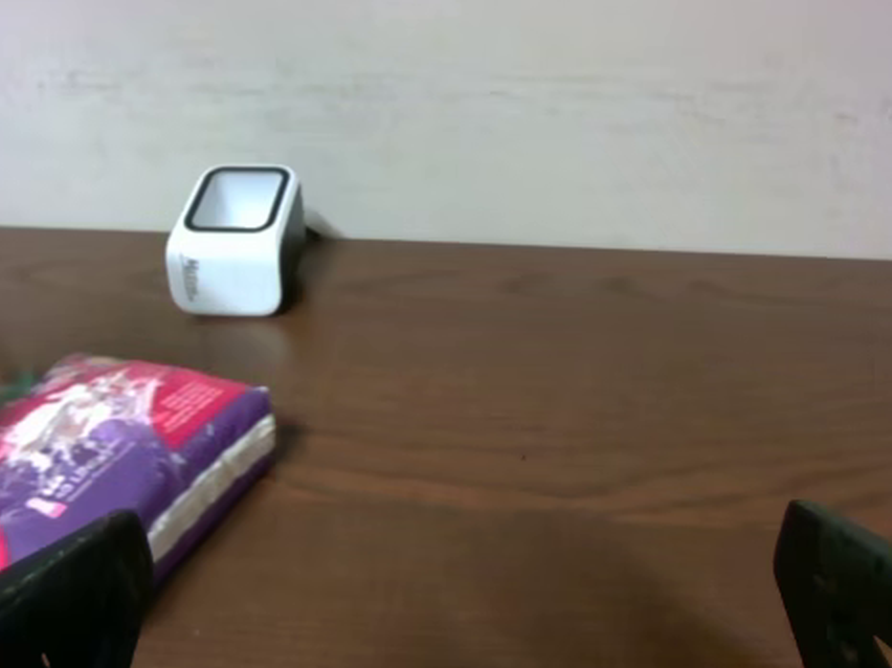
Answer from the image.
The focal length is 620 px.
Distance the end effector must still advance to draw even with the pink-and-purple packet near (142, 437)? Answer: I'd say 6.3 in.
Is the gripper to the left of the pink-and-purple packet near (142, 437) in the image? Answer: No.
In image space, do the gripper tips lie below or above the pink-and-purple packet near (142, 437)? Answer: The gripper tips appear below the pink-and-purple packet near (142, 437) in the 2D image.
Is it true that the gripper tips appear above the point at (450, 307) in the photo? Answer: No.
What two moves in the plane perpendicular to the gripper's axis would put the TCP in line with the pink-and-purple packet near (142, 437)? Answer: Shift 5.5 in to the left and 3.3 in down.
